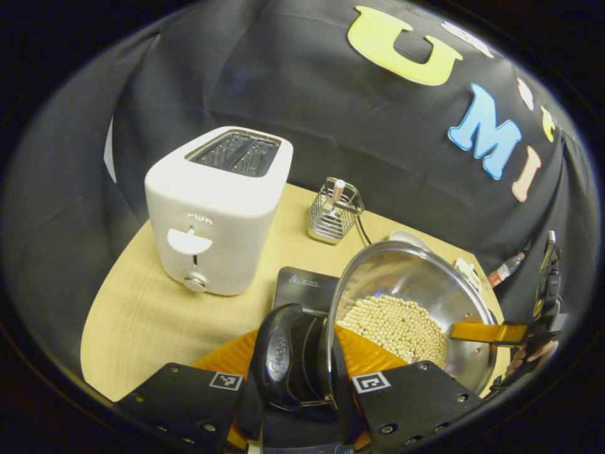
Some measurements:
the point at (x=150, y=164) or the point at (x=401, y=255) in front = point at (x=401, y=255)
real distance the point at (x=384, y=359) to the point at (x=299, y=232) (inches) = 13
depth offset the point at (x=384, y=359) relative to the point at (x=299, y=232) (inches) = -13
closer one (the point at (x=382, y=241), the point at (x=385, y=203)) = point at (x=382, y=241)
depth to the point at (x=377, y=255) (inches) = 8
